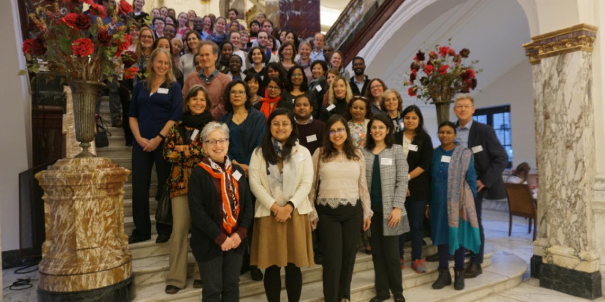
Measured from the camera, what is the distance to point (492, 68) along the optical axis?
9.45 metres

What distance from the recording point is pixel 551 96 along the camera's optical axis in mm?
3906

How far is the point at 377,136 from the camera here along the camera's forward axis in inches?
124

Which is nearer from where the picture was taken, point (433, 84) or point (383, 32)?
point (433, 84)

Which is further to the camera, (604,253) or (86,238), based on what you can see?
(604,253)

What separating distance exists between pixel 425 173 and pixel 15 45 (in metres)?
4.48

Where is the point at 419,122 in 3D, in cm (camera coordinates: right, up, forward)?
(110, 27, 358)

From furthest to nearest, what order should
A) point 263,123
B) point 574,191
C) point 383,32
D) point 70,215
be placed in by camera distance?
point 383,32
point 574,191
point 263,123
point 70,215

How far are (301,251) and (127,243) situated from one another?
128cm

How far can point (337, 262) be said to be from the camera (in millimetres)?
2799

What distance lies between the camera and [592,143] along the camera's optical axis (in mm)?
3773

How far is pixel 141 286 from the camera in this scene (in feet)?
9.56

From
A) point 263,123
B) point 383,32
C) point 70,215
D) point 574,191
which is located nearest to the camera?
point 70,215

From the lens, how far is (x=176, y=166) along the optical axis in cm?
285

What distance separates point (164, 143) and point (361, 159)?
5.16 ft

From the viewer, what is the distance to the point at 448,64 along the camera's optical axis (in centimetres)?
439

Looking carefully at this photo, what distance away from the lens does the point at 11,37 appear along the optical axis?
404 centimetres

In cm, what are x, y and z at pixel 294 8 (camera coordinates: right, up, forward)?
(-17, 318, 849)

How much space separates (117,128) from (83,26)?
8.10 ft

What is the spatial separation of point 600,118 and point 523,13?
180 inches

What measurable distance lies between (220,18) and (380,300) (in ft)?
17.6

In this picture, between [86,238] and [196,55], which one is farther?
[196,55]

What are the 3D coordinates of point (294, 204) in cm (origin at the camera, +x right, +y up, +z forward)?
(-5, -37, 263)
